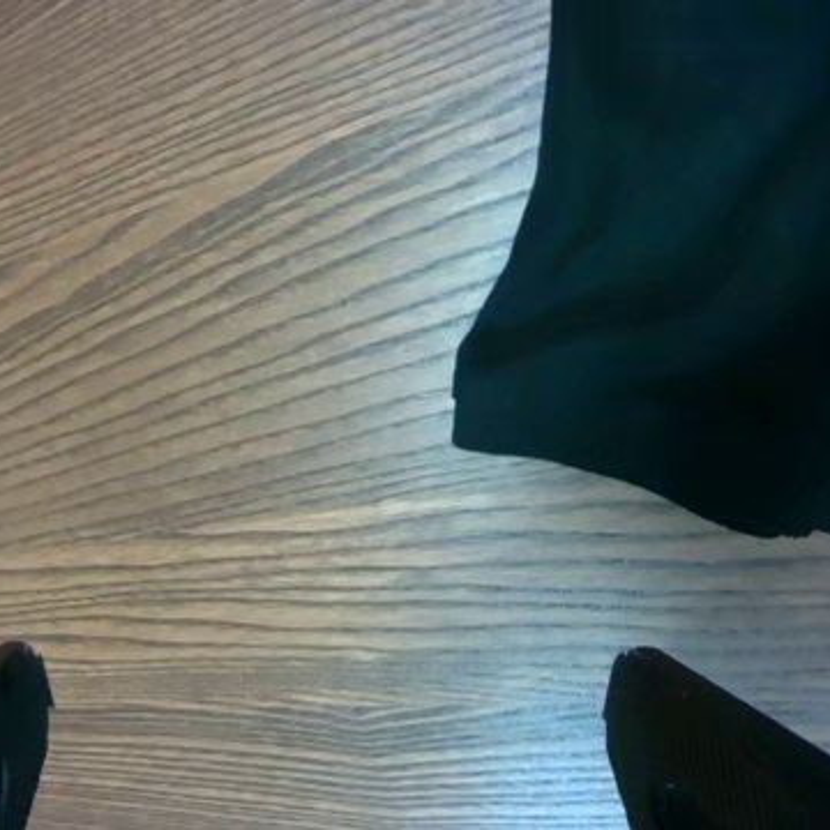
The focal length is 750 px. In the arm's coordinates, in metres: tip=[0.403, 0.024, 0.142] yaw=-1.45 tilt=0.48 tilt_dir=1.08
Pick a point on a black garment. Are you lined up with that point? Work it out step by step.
Black garment: at (764, 337)
Going straight down, the gripper lands at: (515, 455)
Error right in the picture ≈ 0.063 m
Error up in the picture ≈ 0.038 m
Picture right, in the arm's axes = (cos(yaw), sin(yaw)) = (cos(-1.45), sin(-1.45)) = (0.121, -0.993)
Picture up, in the arm's axes = (-sin(yaw), cos(yaw)) = (0.993, 0.121)
Move = error right · picture right + error up · picture up = 0.063 · (0.121, -0.993) + 0.038 · (0.993, 0.121) = (0.045, -0.058) m
Target = tip + move = (0.403, 0.024) + (0.045, -0.058) = (0.448, -0.034) m
Length of the move = √(0.045² + (-0.058)²) = 0.073 m
Lined up (within 0.02 m)? 0.073 ≥ 0.02, so no
